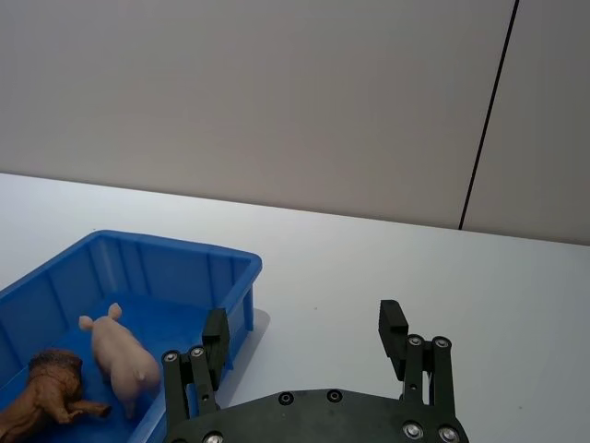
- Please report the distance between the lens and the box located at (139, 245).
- 13.7 in
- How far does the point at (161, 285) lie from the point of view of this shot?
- 14.3 in
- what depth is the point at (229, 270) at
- 13.1 in
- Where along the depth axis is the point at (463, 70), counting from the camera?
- 16.8 in
